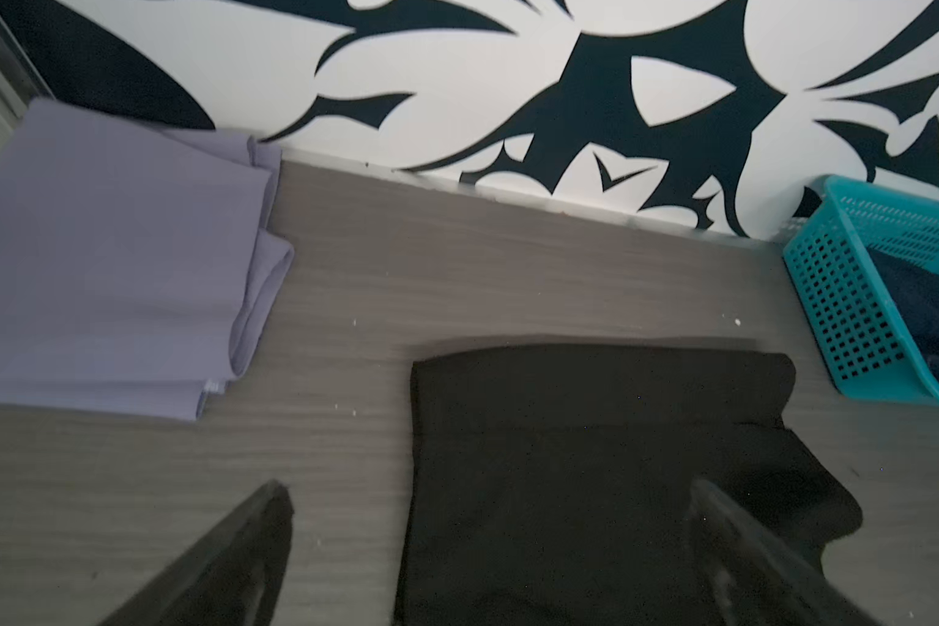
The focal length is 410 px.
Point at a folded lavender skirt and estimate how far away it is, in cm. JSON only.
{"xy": [82, 266], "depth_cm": 28.8}
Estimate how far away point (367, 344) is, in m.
0.36
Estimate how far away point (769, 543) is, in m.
0.07
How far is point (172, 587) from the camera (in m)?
0.07
